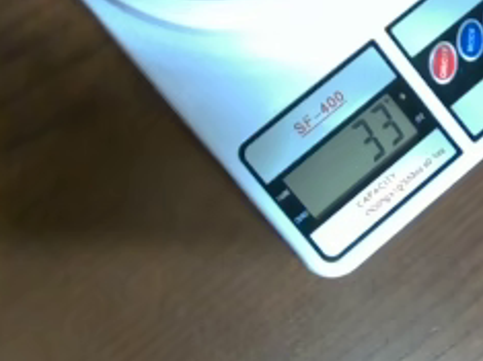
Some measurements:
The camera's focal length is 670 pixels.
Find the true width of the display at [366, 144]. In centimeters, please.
about 2.0 centimeters
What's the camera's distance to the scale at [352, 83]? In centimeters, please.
about 25.2 centimeters
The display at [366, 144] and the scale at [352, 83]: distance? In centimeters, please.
about 2.4 centimeters
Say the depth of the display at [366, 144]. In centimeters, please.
about 25.2 centimeters
